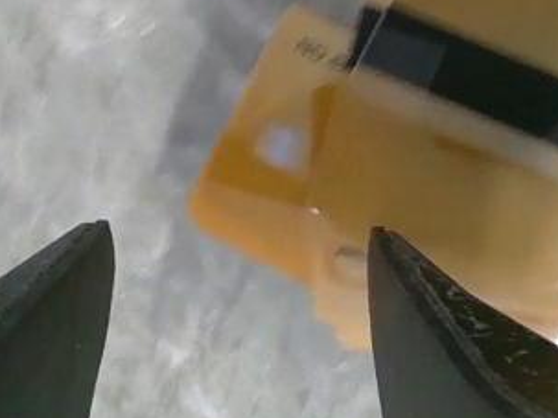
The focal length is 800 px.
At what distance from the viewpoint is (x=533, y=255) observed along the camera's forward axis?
15.0 centimetres

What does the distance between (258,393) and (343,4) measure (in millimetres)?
94

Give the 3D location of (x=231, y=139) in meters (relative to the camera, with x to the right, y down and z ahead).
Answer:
(-0.010, -0.015, 0.165)

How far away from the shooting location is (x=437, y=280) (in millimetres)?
114

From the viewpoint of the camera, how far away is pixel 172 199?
0.176 meters

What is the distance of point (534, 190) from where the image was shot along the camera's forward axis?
0.473ft

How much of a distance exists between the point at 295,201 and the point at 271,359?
42 millimetres

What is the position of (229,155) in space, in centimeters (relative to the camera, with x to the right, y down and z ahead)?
(-1.0, -1.1, 16.7)

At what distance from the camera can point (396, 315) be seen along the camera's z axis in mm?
119

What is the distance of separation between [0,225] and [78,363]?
0.077m

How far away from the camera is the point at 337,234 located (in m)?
0.161

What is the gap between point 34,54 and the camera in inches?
6.71

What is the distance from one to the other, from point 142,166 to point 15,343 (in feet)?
0.274

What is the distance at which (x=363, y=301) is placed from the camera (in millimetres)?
167

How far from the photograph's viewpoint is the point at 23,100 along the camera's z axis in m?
0.176

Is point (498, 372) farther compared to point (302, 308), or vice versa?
point (302, 308)

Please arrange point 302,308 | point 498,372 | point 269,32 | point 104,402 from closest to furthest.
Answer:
point 498,372
point 269,32
point 302,308
point 104,402

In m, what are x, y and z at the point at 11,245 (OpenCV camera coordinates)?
(-0.065, 0.009, 0.194)

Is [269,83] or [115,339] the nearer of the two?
[269,83]

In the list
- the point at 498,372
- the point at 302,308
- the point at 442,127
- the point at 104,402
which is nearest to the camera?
the point at 498,372

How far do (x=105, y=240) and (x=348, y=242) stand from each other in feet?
0.157

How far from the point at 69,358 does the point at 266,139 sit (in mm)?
63
